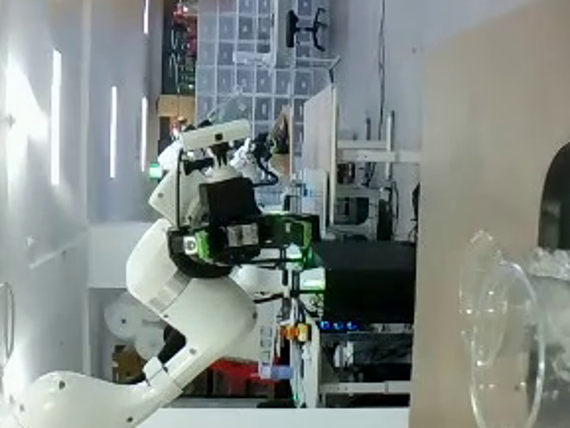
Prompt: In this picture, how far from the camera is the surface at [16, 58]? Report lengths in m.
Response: Roughly 3.742 metres.

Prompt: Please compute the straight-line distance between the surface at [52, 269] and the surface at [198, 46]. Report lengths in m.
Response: Roughly 2.391 metres.

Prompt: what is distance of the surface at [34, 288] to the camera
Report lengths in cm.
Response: Roughly 413.9 centimetres.

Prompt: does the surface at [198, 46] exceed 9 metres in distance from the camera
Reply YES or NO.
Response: NO.

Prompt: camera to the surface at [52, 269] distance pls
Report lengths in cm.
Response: Roughly 440.9 centimetres.

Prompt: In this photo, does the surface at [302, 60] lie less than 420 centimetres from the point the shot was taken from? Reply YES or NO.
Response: NO.

